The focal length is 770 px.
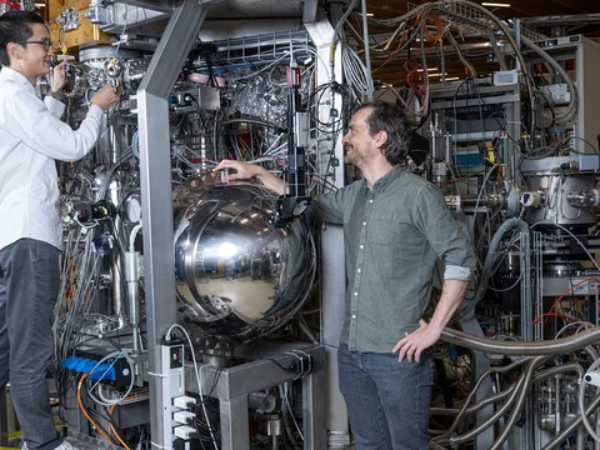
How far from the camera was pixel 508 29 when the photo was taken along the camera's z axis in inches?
162

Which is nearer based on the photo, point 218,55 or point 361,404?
point 361,404

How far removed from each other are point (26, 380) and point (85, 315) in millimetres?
531

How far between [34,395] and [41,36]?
45.3 inches

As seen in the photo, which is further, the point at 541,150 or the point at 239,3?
the point at 541,150

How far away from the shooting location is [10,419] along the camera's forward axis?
11.4ft

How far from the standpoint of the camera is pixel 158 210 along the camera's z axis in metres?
2.29

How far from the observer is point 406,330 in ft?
6.75

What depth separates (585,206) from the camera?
10.7 ft

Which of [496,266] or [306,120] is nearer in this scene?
[306,120]

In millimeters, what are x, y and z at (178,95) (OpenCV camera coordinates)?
(-425, -451, 2674)

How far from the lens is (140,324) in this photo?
110 inches

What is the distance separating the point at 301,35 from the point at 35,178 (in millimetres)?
1048

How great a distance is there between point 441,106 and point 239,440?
2482 millimetres

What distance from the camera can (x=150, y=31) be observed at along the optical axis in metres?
2.85

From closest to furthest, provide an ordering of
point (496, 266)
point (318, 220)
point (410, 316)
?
point (410, 316), point (318, 220), point (496, 266)

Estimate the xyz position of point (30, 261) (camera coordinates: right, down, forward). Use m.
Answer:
(-0.84, 0.11, 2.39)

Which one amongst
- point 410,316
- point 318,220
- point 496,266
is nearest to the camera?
point 410,316

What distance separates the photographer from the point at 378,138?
217 centimetres

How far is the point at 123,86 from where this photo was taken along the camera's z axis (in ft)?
8.83

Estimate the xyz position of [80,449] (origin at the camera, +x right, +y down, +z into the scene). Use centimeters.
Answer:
(-75, 77, 262)

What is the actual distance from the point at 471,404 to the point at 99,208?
172 cm

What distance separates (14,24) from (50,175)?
1.63 feet
